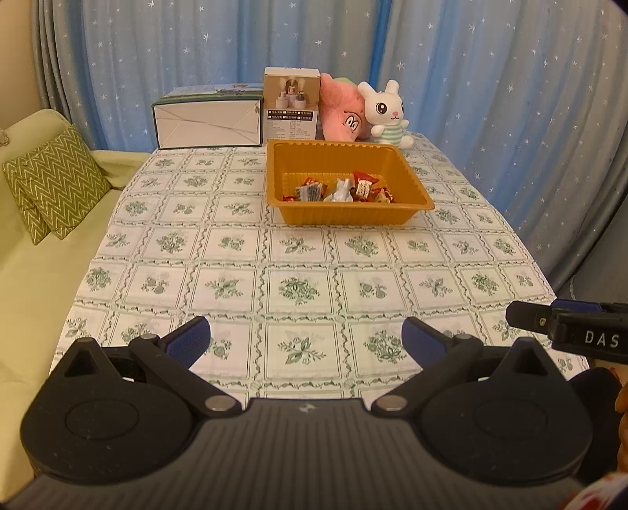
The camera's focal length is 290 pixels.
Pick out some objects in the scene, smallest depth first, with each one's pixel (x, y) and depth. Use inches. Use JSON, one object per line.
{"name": "white plastic packet", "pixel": [342, 193], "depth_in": 20.0}
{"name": "red snack packet", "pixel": [382, 195], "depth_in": 20.4}
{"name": "red snack packet", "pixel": [363, 182], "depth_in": 20.5}
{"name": "orange plastic basket", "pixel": [289, 163], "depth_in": 22.8}
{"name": "white box", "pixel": [228, 114], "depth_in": 24.7}
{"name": "white box", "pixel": [291, 95], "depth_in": 24.7}
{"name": "white rabbit plush toy", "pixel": [384, 110], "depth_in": 25.3}
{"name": "pink plush toy", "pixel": [342, 106], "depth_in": 26.4}
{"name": "blue star curtain", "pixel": [115, 58], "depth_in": 33.2}

